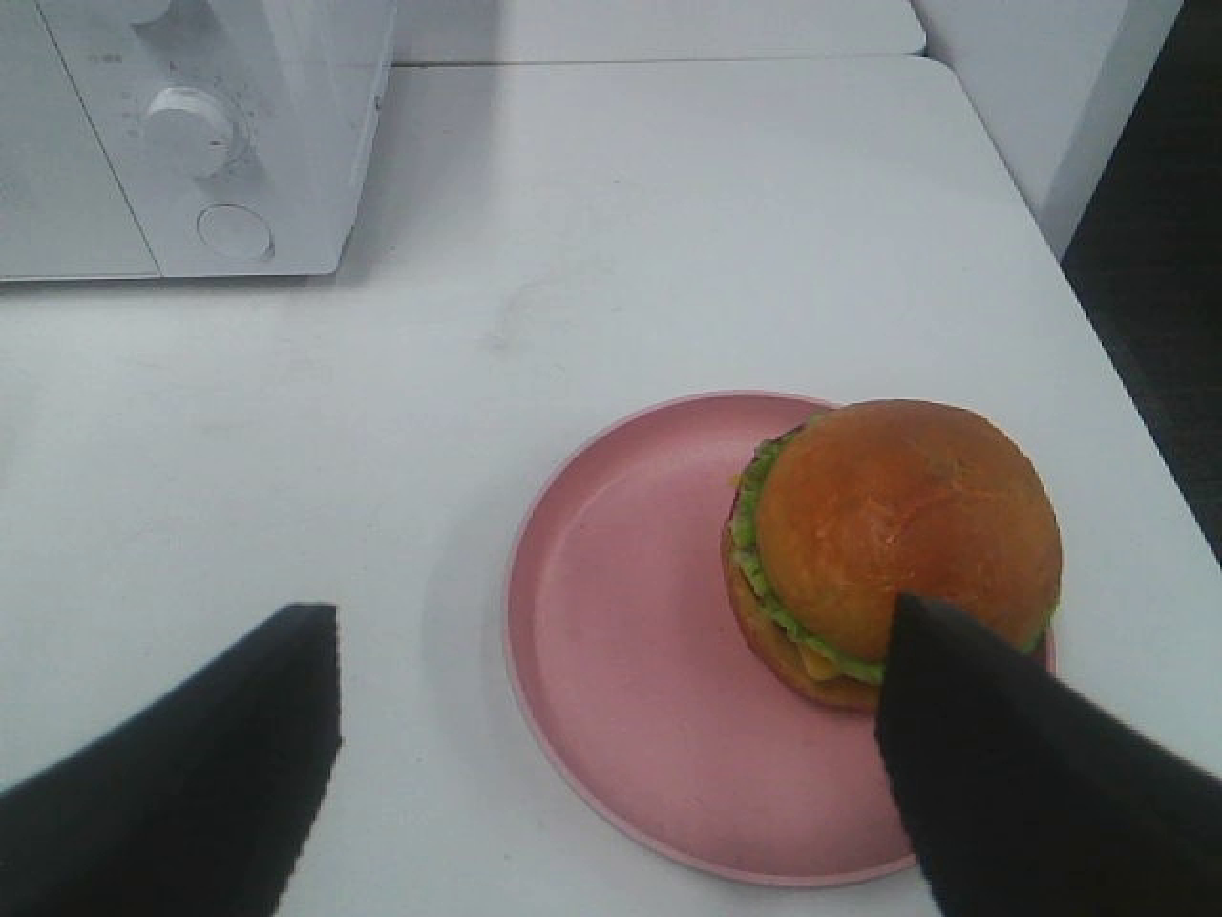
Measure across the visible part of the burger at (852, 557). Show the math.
Real size ≈ 11.6 cm
Edge pixels: (731, 601), (1042, 489)
Size in the image = √((1042 - 731)² + (601 - 489)²) = 331 px
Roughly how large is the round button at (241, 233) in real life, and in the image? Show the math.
Real size ≈ 3.6 cm
Edge pixels: (199, 233), (272, 233)
Size in the image = 272 - 199 = 73 px
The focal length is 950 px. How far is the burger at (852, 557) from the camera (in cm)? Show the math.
Depth = focal length · real size / size in the image = 950 · 11.6 / 331 = 33.3 cm
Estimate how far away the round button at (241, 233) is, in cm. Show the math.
Depth = focal length · real size / size in the image = 950 · 3.6 / 73 = 46.8 cm
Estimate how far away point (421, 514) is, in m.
0.430
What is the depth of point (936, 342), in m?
0.502
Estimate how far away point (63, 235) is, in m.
0.486
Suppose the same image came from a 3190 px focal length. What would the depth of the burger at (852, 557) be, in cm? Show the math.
Depth = focal length · real size / size in the image = 3190 · 11.6 / 331 = 111.8 cm
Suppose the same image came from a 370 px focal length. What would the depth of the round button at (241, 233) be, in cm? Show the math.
Depth = focal length · real size / size in the image = 370 · 3.6 / 73 = 18.2 cm
